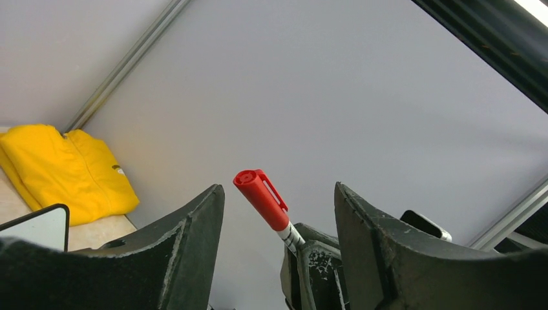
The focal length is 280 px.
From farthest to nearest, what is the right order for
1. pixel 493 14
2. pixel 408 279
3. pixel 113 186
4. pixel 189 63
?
1. pixel 493 14
2. pixel 189 63
3. pixel 113 186
4. pixel 408 279

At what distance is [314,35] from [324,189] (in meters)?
0.41

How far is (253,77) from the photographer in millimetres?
772

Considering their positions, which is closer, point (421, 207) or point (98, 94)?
point (421, 207)

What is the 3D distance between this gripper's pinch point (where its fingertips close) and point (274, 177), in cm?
61.8

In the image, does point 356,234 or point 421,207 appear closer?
point 356,234

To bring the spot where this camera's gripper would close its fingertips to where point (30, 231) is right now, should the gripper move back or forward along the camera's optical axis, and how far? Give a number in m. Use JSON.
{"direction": "forward", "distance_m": 0.182}

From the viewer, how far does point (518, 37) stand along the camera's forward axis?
2035 millimetres

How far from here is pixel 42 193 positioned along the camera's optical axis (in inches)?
22.39

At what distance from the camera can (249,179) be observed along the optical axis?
0.13 m

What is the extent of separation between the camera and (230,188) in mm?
785

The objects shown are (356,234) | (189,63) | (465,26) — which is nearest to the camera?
(356,234)

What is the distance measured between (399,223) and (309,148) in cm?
65.5

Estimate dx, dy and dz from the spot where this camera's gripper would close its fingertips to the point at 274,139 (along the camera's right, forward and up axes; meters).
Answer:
(-0.012, 0.615, 0.063)

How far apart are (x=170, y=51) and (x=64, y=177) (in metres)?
0.43

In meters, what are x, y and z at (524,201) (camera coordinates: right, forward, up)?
(0.595, 0.668, -0.113)

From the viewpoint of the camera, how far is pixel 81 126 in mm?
854

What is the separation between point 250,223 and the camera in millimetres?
775

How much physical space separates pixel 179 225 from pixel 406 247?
69 millimetres

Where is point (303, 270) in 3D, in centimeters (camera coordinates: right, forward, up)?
(1.5, 17.2, -7.1)

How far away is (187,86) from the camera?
804 mm

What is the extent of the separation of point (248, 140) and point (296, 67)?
0.777 feet

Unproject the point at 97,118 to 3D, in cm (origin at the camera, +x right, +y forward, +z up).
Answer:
(-56.0, 85.4, 11.3)

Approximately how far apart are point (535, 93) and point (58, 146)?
3.19 metres

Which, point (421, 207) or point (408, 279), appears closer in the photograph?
point (408, 279)

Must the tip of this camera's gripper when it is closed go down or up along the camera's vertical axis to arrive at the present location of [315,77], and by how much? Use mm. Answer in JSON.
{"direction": "up", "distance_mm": 225}

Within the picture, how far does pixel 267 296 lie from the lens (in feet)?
2.53
